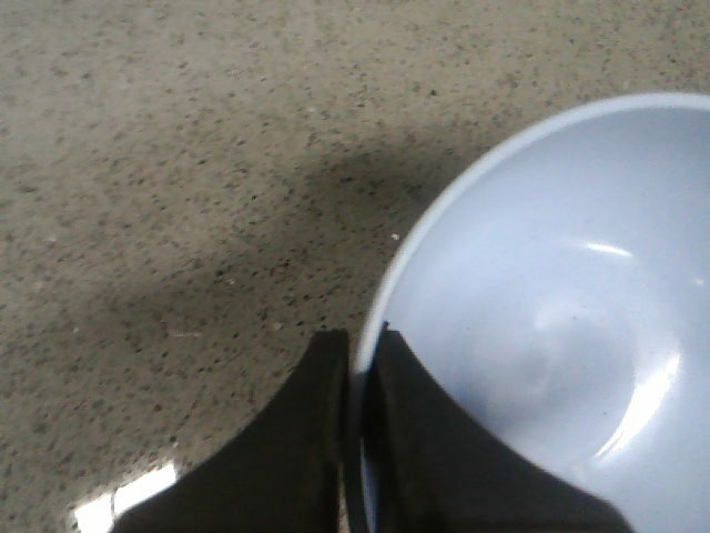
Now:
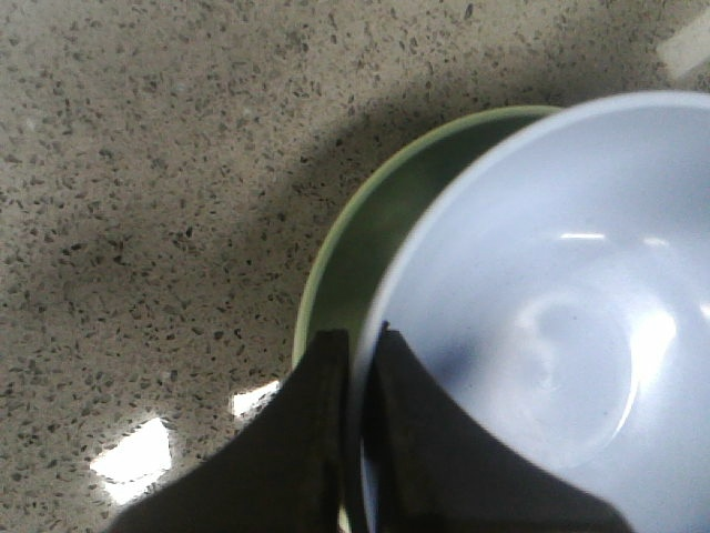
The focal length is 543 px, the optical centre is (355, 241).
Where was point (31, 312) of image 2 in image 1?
[314, 213]
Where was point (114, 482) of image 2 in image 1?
hidden
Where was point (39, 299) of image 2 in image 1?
[321, 206]
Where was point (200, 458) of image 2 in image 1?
hidden
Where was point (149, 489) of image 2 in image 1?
hidden
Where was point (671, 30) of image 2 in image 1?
out of view
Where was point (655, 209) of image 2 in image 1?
out of view
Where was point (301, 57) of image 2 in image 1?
[510, 90]
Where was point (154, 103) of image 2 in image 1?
[414, 99]
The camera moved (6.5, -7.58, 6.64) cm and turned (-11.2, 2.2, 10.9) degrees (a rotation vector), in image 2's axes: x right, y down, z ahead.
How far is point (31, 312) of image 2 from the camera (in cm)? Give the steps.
Same point in image 1: (314, 213)
Lens distortion: small
With the camera's turn undone = (314, 213) rotated by (11.2, -2.2, -10.9) degrees = (277, 115)
Disparity in x = 277 - 31 = 246 px
Pixels from centre = 277 - 355 = -78 px
Depth = (focal length * move right - pixels from centre * move ahead) / disparity = (543 * 6.5 - (-78) * 6.64) / 246 = (3529.5 - (-517.92)) / 246 = 4047.42 / 246 = 16.5 cm
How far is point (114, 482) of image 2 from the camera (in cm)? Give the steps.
Same point in image 1: hidden, so can't triangulate
Depth by eye ~ 17.3 cm
